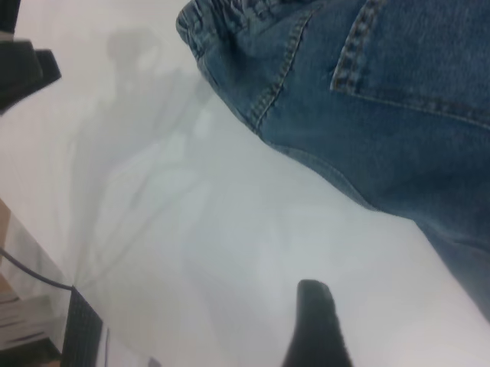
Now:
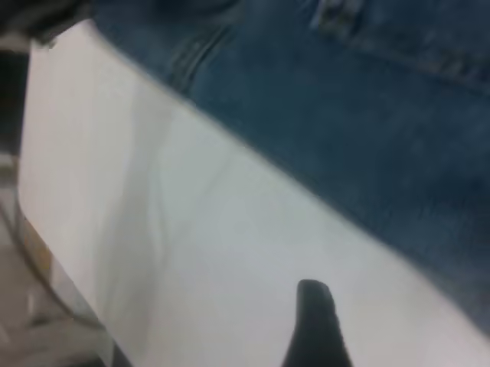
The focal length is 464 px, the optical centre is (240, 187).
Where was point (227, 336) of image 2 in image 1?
[211, 304]
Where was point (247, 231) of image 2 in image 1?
[234, 210]
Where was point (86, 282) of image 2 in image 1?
[69, 262]
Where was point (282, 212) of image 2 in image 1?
[266, 194]
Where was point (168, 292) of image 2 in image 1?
[155, 267]
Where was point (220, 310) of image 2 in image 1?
[205, 281]
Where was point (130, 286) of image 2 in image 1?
[116, 264]
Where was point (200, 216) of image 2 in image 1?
[190, 198]
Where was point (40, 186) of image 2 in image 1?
[22, 171]
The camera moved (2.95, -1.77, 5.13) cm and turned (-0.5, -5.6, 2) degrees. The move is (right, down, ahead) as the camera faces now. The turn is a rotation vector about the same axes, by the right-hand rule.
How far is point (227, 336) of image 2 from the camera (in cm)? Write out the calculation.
Match in image 1: (211, 304)
Lens distortion: small
Without the rotation = (211, 304) rotated by (0.5, 5.6, -2) degrees = (260, 300)
Disparity in y = 300 - 336 = -36 px
Pixels from centre = 300 - 187 = 113 px
Depth = (focal length × move down - pixels from centre × move ahead) / disparity = (464 × (-1.77) - 113 × 5.13) / (-36) = (-821.28 - 579.69) / (-36) = -1400.97 / (-36) = 38.9 cm
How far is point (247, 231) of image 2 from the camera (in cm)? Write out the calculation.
Match in image 1: (234, 210)
Lens distortion: small
Without the rotation = (234, 210) rotated by (0.5, 5.6, -2) degrees = (280, 205)
Disparity in x = 280 - 247 = 33 px
Pixels from centre = 280 - 240 = 40 px
Depth = (focal length × move right - pixels from centre × move ahead) / disparity = (464 × 2.95 - 40 × 5.13) / 33 = (1368.8 - 205.2) / 33 = 1163.6 / 33 = 35.3 cm
